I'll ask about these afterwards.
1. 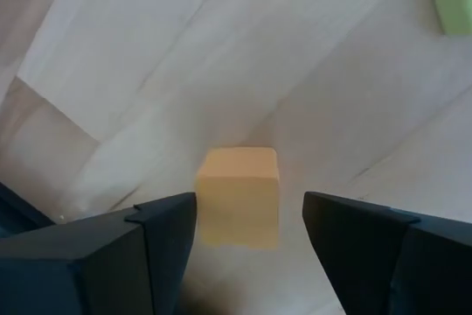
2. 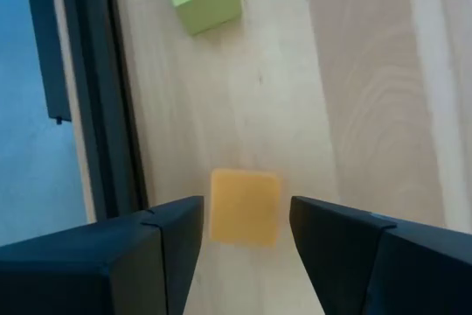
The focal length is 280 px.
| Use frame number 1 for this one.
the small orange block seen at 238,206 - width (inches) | 1.1 |
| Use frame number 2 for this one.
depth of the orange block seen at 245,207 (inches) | 5.0 |
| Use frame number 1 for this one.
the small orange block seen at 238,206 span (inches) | 1.5 |
